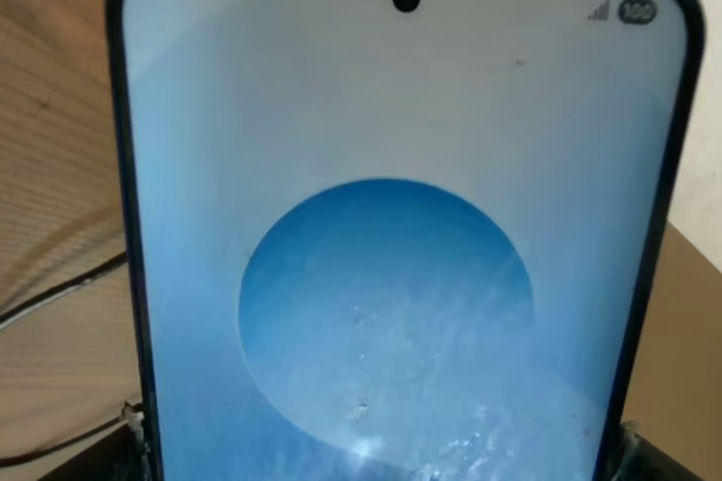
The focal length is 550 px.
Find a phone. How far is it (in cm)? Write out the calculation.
Pixel: (402, 122)
Endpoints: (130, 263), (653, 263)
Span in pixels = 653 - 130 = 523 px
Real span ≈ 7.3 cm
Depth = focal length · real span / span in pixels = 550 · 7.3 / 523 = 7.7 cm
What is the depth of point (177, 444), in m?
0.083
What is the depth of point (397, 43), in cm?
6.7
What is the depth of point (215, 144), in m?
0.072
